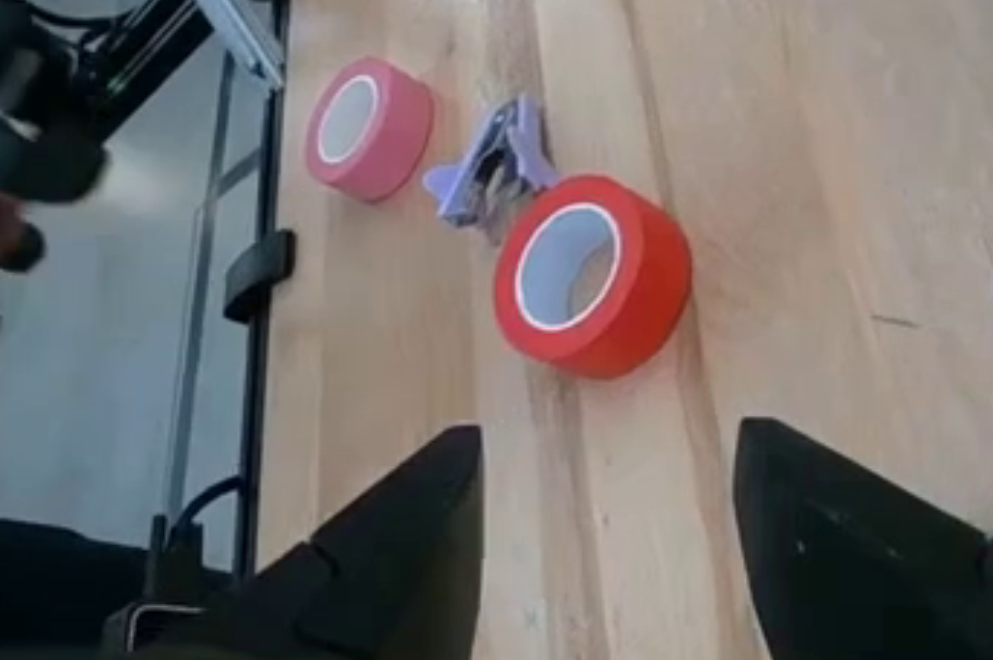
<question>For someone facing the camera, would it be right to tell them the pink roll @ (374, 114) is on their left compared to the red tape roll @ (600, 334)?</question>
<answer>No.</answer>
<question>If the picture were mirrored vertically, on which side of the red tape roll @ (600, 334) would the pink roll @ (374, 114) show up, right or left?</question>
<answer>Left.</answer>
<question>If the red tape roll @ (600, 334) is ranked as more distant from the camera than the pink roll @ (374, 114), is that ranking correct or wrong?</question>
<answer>Wrong.</answer>
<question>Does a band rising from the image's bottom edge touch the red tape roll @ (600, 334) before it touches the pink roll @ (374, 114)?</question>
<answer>Yes.</answer>
